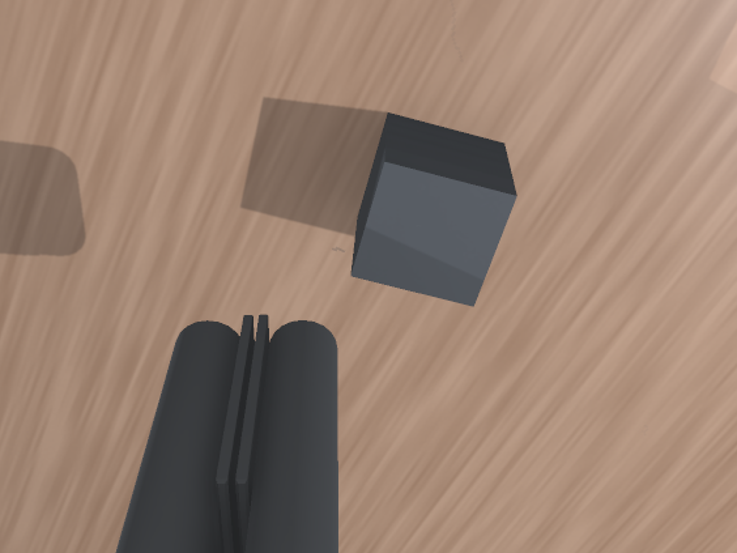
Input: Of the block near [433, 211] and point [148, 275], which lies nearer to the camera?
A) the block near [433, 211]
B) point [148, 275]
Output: A
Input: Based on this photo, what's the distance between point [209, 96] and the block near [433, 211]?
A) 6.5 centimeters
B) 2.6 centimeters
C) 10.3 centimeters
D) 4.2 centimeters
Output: D
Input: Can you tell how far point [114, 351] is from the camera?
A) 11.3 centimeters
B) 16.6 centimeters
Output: B
